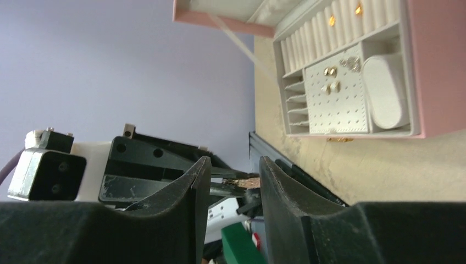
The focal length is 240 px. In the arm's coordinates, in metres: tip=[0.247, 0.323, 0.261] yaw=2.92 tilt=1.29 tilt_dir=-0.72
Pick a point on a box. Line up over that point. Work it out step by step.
Box: at (371, 53)
Spot straight below the gripper: (432, 127)
Offset right in the picture ≈ -0.082 m
Offset up in the picture ≈ 0.052 m
Picture right, in the arm's axes = (cos(yaw), sin(yaw)) = (cos(2.92), sin(2.92)) = (-0.976, 0.220)
Picture up, in the arm's axes = (-sin(yaw), cos(yaw)) = (-0.220, -0.976)
Move = offset right × picture right + offset up × picture up = -0.082 × (-0.976, 0.220) + 0.052 × (-0.220, -0.976) = (0.069, -0.069) m
New position = tip + move = (0.247, 0.323) + (0.069, -0.069) = (0.316, 0.254) m
Distance to move = √(0.069² + (-0.069)²) = 0.098 m
Lined up before moving (within 0.02 m)? 0.098 ≥ 0.02, so no
